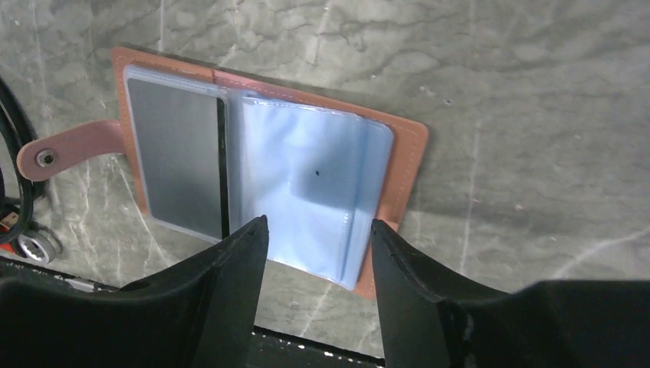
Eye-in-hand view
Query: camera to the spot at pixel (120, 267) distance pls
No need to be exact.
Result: 11in
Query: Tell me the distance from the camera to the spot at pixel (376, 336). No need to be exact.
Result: 8in
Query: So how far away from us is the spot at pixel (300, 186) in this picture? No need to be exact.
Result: 7in
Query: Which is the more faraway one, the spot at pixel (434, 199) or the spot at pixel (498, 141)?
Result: the spot at pixel (434, 199)
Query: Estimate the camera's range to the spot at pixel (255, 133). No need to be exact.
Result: 6in
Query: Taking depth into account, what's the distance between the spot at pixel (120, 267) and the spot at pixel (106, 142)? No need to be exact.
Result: 5in
